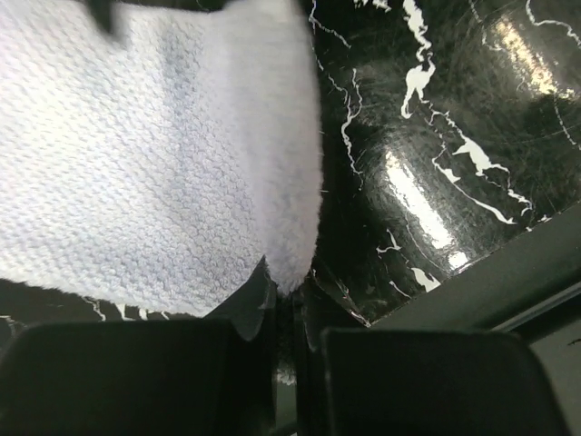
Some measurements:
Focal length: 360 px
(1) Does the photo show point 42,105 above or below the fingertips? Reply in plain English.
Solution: In the photo, point 42,105 is above the fingertips.
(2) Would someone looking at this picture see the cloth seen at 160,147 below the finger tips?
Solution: No.
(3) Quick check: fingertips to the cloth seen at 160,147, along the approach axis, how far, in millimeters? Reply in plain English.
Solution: The axial distance from the jaws to the cloth seen at 160,147 is 36 mm.
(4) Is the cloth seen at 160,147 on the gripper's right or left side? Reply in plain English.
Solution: Relative to the end effector, the cloth seen at 160,147 falls on the left.
